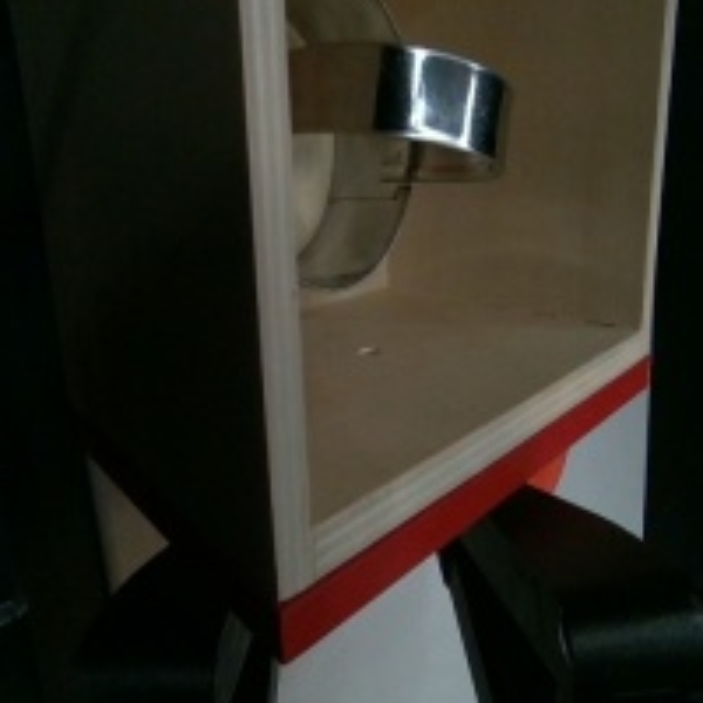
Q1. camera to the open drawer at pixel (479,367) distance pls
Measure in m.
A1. ~0.106 m

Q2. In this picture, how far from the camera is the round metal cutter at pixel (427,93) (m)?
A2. ~0.099 m

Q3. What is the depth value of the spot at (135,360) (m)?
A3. ~0.083 m

